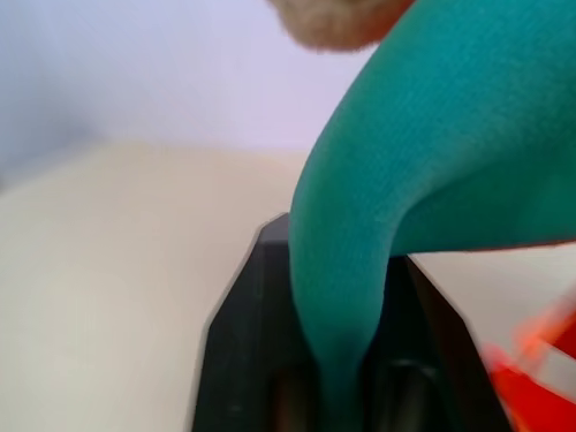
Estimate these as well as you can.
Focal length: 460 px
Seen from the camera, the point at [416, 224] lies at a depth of 68 mm.
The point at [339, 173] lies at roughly 58 mm from the camera.
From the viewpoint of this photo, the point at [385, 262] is 61 mm away.
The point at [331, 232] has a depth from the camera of 58 mm.
